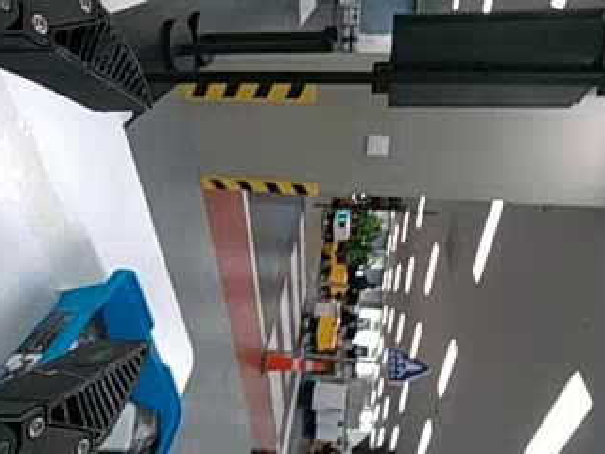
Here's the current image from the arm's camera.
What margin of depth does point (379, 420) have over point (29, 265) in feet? About 23.8 ft.
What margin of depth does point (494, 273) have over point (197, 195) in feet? About 5.3 ft.
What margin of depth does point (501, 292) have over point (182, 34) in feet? About 5.7 ft.
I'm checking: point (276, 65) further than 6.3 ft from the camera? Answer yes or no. Yes
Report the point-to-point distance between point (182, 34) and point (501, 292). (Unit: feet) Looks like 12.0 ft.
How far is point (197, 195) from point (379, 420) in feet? roughly 21.8 ft
